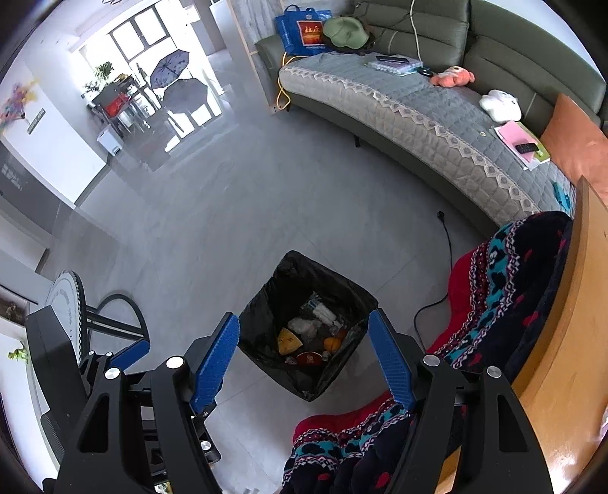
**Which is nearer in depth, the point at 318,404 or the point at 489,351?**
The nearer to the camera, of the point at 318,404 and the point at 489,351, is the point at 489,351.

**Which is nearer in depth, the point at 383,230 or the point at 422,286?**
The nearer to the camera, of the point at 383,230 and the point at 422,286, is the point at 422,286.

**distance camera the point at 190,298
(in mm)**
The z-distance from the camera to the point at 190,298 is 969 mm.

**I want to know how far the point at 339,243 is from the camera. (in mm)**
Seen from the camera, the point at 339,243 lies at a depth of 938 mm.

**Give the depth of the point at 298,204 relative to the camera. (in mm)**
The distance from the camera to the point at 298,204 is 1059 mm.

**What's the straight distance from the point at 383,230 over to the point at 298,204 in mm?**
As the crow flies, the point at 383,230 to the point at 298,204 is 401 mm.

